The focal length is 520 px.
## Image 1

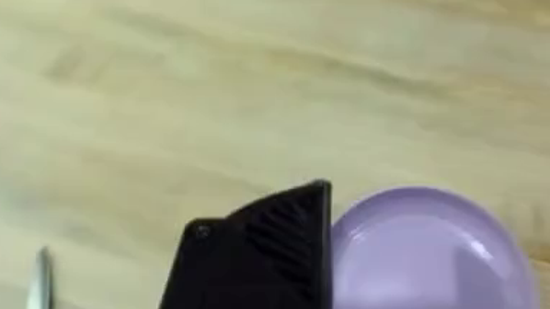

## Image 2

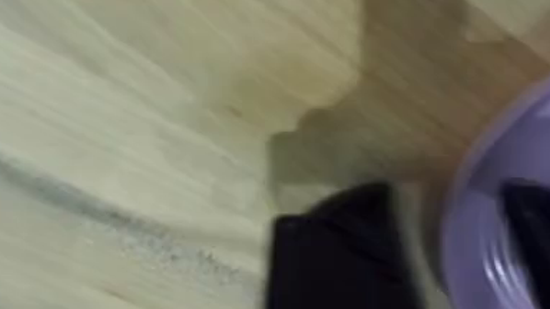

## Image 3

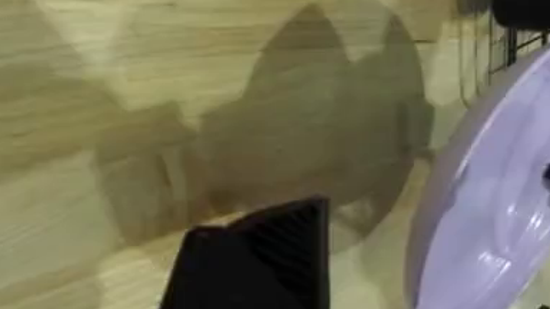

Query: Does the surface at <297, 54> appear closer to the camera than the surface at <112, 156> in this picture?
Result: no
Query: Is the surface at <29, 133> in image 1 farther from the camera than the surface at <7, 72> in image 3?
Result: yes
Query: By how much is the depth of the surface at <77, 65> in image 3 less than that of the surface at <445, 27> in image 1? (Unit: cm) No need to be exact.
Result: 26cm
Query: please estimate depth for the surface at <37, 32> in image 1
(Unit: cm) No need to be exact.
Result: approximately 54cm
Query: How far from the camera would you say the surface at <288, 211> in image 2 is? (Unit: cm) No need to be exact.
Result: approximately 21cm
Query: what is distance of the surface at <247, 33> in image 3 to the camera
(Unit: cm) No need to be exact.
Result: approximately 29cm
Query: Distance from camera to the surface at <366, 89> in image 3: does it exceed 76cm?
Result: no
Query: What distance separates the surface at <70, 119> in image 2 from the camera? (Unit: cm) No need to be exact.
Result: approximately 20cm
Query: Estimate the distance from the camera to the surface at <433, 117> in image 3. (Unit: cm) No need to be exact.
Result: approximately 42cm
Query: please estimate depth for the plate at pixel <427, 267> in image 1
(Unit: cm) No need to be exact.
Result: approximately 41cm
